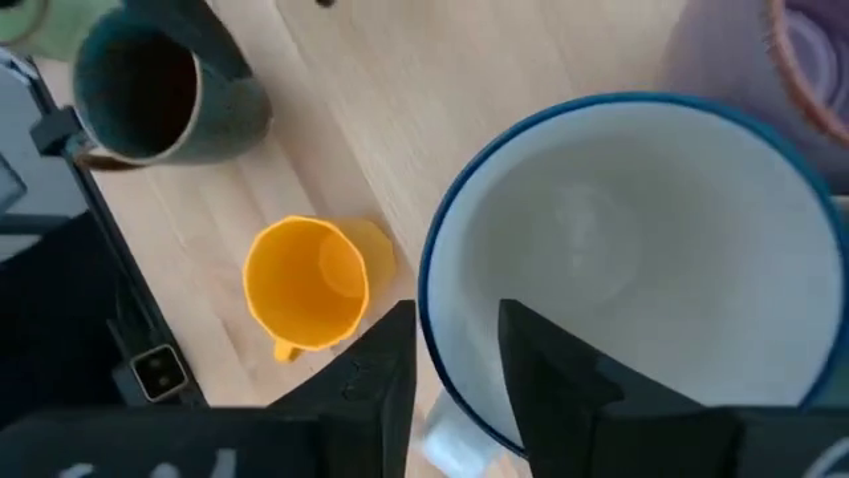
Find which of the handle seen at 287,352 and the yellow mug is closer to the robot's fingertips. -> handle
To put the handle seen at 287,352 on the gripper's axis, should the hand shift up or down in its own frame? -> down
